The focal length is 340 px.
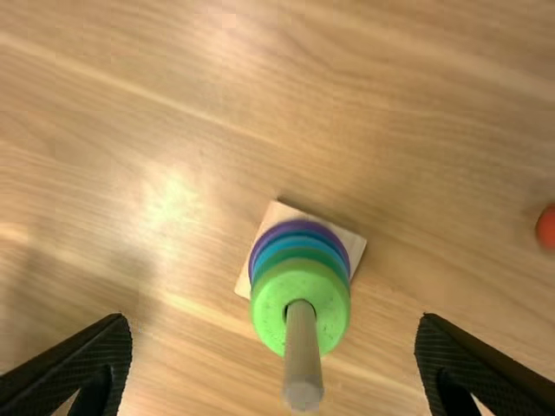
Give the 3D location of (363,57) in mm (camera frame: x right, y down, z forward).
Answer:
(74, -123, 270)

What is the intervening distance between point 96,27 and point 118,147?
103 mm

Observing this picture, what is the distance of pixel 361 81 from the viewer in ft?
0.894

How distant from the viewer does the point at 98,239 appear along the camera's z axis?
303 mm

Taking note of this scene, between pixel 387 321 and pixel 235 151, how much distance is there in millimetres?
197

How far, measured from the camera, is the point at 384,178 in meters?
0.279

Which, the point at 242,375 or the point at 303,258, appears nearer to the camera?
the point at 303,258

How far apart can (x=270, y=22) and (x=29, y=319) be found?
34.7 centimetres

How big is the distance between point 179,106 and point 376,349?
27.1 centimetres

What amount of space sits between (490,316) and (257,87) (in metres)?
0.276

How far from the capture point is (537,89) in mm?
263

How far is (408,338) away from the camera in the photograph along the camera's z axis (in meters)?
0.290

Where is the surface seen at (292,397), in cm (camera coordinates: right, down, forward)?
(0.7, 6.0, 10.7)

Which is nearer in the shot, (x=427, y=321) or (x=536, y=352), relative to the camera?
(x=427, y=321)

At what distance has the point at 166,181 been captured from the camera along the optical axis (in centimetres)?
29.3

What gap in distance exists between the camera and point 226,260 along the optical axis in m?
0.296

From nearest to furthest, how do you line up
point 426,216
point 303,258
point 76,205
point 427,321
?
point 427,321 → point 303,258 → point 426,216 → point 76,205

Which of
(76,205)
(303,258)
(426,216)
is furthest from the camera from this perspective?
(76,205)

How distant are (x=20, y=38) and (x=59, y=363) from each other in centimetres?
33.7

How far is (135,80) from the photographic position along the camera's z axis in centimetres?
28.6

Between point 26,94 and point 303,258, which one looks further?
point 26,94

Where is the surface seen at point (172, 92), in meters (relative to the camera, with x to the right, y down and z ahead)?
(-0.085, -0.100, 0.285)

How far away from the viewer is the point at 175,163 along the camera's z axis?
291mm
